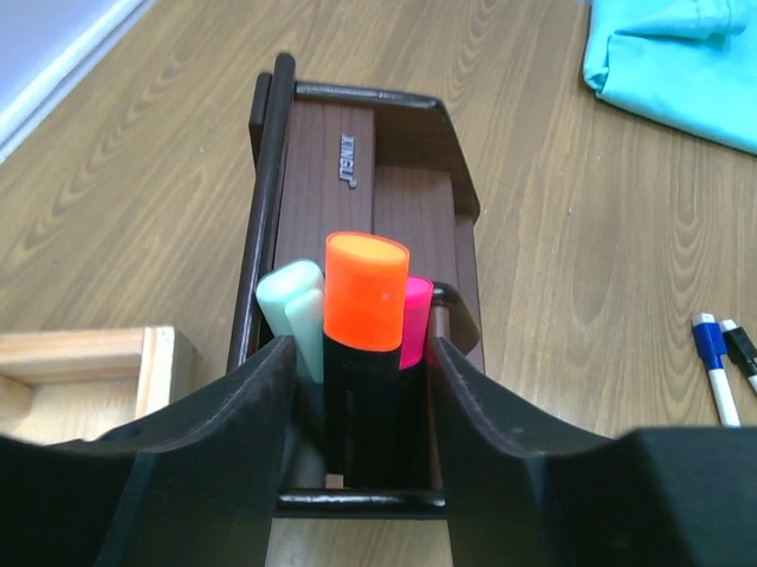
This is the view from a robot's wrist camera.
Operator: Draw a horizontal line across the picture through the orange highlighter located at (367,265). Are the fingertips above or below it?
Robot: below
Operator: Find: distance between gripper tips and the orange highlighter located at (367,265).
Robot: 0.034 metres
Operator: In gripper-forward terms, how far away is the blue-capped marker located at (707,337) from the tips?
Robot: 0.097 metres
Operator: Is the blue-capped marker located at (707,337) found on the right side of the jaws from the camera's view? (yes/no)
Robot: yes
